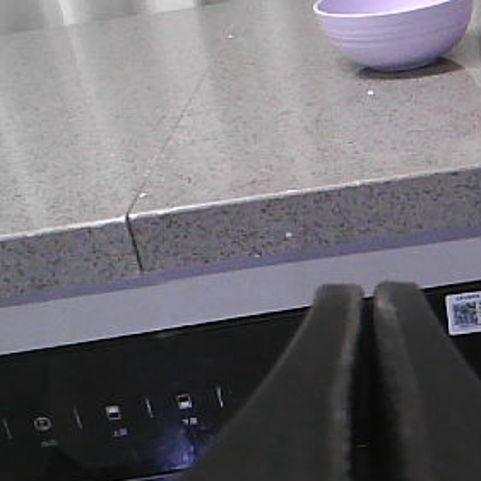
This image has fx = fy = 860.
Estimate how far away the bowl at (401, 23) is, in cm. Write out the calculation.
True span ≈ 11.7 cm
Edges: (327, 37), (472, 11)
Span in pixels = √((472 - 327)² + (37 - 11)²) = 147 px
Distance = focal length × true span / span in pixels = 860 × 11.7 / 147 = 68.4 cm
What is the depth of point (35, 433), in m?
0.578
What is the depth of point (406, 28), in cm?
65.3
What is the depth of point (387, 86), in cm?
67.2
